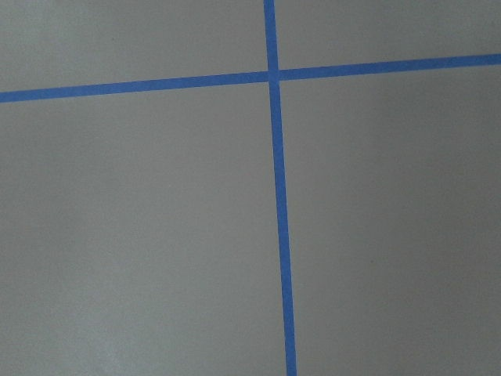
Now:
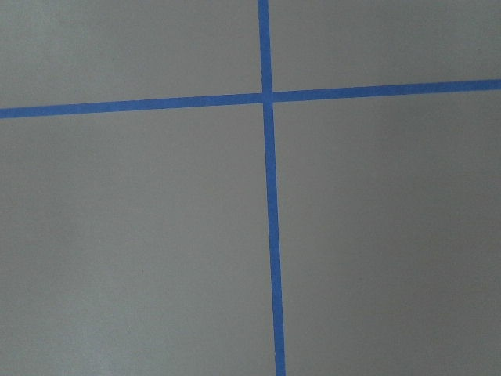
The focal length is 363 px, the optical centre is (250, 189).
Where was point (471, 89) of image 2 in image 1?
[481, 64]
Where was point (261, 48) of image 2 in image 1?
[265, 25]
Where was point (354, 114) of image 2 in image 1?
[362, 92]
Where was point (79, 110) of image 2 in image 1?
[79, 92]
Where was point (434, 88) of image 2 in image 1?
[444, 64]
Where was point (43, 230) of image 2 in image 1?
[46, 217]
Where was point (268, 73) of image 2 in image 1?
[274, 50]
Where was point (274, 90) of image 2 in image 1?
[280, 68]
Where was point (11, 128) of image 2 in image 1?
[10, 113]
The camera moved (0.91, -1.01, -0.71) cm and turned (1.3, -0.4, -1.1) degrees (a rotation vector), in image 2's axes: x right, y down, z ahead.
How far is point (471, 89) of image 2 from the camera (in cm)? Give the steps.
Same point in image 1: (481, 64)
Lens distortion: small
Corrected for the turn = (481, 64) rotated by (-1.3, 0.4, 1.1) degrees = (485, 77)
Parallax in x = 485 − 471 = 14 px
Pixels from centre = 485 − 250 = 235 px
Depth = (focal length × move right − pixels from centre × move ahead) ÷ parallax = (363 × 0.91 − 235 × (-0.71)) ÷ 14 = (330.33 − (-166.85)) ÷ 14 = 497.18 ÷ 14 = 35.5 cm
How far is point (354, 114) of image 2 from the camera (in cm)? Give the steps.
Same point in image 1: (362, 92)
Lens distortion: small
Corrected for the turn = (362, 92) rotated by (-1.3, 0.4, 1.1) degrees = (366, 103)
Parallax in x = 366 − 354 = 12 px
Pixels from centre = 366 − 250 = 116 px
Depth = (focal length × move right − pixels from centre × move ahead) ÷ parallax = (363 × 0.91 − 116 × (-0.71)) ÷ 12 = (330.33 − (-82.36)) ÷ 12 = 412.69 ÷ 12 = 34.4 cm
